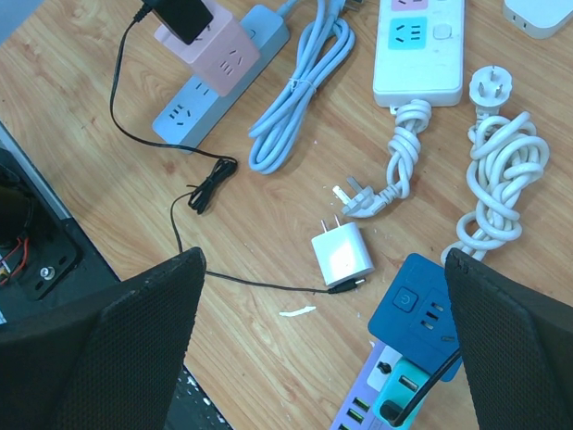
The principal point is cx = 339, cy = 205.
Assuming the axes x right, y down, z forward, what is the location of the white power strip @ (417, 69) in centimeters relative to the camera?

(7.0, -12.1, 35.5)

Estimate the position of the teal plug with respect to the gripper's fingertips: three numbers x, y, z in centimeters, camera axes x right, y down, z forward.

(4.9, 9.0, 10.3)

